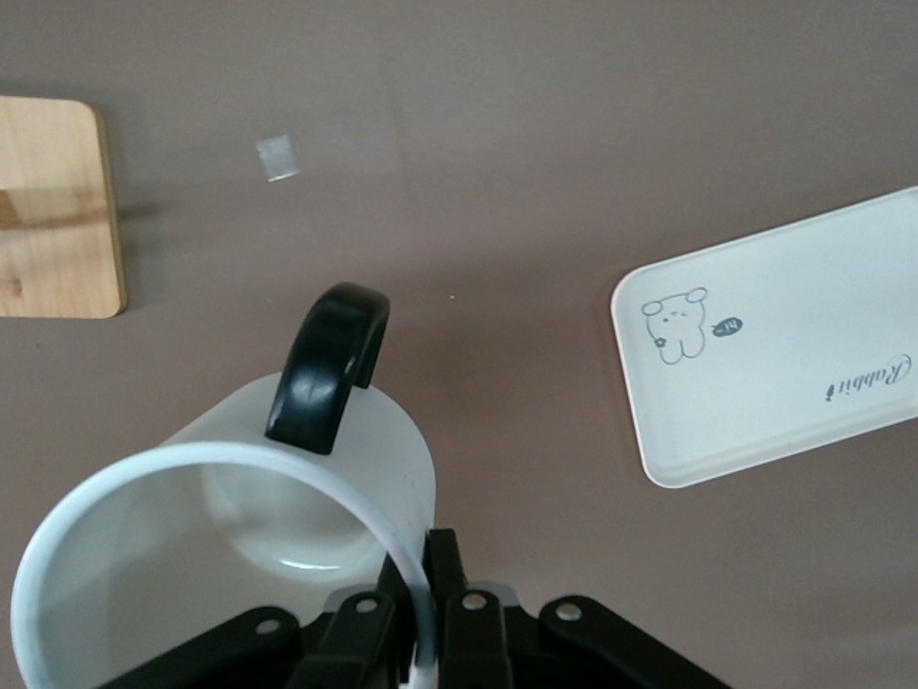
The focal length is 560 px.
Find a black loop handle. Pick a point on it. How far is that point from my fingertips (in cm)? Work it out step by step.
Where the fingertips would meet: pixel (428, 561), depth ≈ 16.4 cm
Black loop handle: pixel (329, 368), depth ≈ 12.2 cm
Forward = object depth - fingertip depth = 12.2 - 16.4 = -4.2 cm
Right of the fingertips ≈ -1.9 cm
Down from the fingertips ≈ -5.8 cm
Distance = sqrt(forward^2 + right^2 + down^2) = sqrt((-4.2)^2 + (-1.9)^2 + (-5.8)^2) = 7.4 cm
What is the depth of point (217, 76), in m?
0.407
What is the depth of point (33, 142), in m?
0.402
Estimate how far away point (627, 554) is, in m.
0.558
